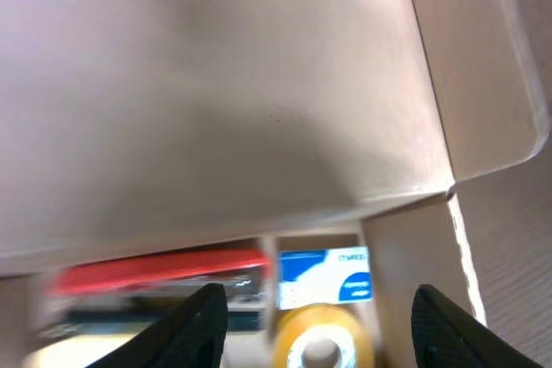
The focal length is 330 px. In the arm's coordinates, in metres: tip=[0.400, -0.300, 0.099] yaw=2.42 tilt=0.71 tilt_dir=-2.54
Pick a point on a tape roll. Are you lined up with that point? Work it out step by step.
Tape roll: pixel (313, 322)
Where the gripper would land, going straight down: (281, 282)
Error right in the picture ≈ 0.018 m
Error up in the picture ≈ -0.020 m
Picture right, in the arm's axes = (cos(yaw), sin(yaw)) = (cos(2.42), sin(2.42)) = (-0.751, 0.661)
Picture up, in the arm's axes = (-sin(yaw), cos(yaw)) = (-0.661, -0.751)
Move = error right × picture right + error up × picture up = 0.018 × (-0.751, 0.661) + (-0.020) × (-0.661, -0.751) = (0.000, 0.027) m
New position = tip + move = (0.400, -0.300) + (0.000, 0.027) = (0.400, -0.273) m
Distance to move = √(0.000² + 0.027²) = 0.027 m
Lined up (within 0.02 m)? 0.027 ≥ 0.02, so no
